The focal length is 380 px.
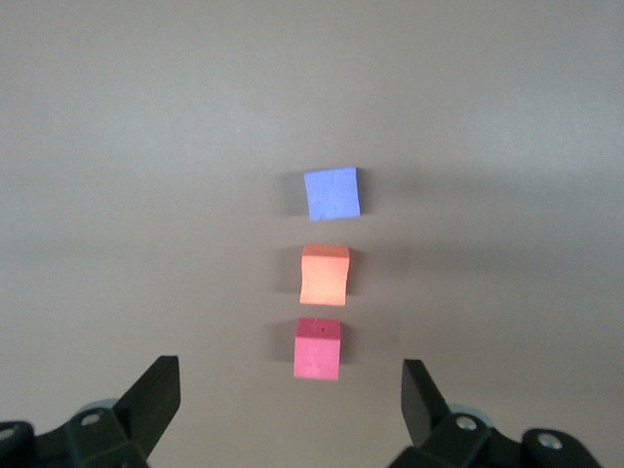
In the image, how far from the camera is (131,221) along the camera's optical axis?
0.533 metres

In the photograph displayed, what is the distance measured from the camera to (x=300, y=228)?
1.723ft

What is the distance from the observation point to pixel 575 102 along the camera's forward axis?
0.475m

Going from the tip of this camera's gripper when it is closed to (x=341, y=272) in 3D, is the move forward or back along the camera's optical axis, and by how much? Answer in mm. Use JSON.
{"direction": "forward", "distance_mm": 311}

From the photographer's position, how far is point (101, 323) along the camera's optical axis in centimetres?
56.8

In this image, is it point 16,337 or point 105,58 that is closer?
point 105,58

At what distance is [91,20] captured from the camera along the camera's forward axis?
48.0 cm

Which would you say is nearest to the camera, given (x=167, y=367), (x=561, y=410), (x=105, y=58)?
(x=167, y=367)

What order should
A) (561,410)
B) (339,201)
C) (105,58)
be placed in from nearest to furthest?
(339,201) → (105,58) → (561,410)

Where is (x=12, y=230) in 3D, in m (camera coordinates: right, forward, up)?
(-0.438, 0.542, 0.011)

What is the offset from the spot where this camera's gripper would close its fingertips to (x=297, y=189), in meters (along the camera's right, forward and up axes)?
(-0.013, 0.350, 0.128)

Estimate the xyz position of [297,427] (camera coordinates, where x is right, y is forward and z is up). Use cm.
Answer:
(-2.7, 59.1, -29.8)

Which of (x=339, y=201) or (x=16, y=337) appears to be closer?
(x=339, y=201)

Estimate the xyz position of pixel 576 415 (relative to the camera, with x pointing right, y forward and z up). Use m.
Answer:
(0.395, 0.566, -0.268)

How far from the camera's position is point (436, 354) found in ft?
1.820

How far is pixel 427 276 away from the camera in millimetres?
531

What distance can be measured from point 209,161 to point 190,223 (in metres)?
0.091

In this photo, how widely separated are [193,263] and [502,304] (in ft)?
1.461

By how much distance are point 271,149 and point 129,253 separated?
0.837 feet

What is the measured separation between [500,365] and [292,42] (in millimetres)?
536

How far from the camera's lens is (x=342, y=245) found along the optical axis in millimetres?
528

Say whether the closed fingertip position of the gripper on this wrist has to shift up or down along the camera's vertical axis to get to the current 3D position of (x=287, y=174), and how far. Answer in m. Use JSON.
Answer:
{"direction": "up", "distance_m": 0.149}

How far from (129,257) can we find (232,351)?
0.670ft

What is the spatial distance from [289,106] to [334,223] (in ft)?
0.544

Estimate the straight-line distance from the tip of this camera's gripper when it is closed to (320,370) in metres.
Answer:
0.361

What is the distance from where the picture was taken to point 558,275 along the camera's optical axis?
52.3 cm
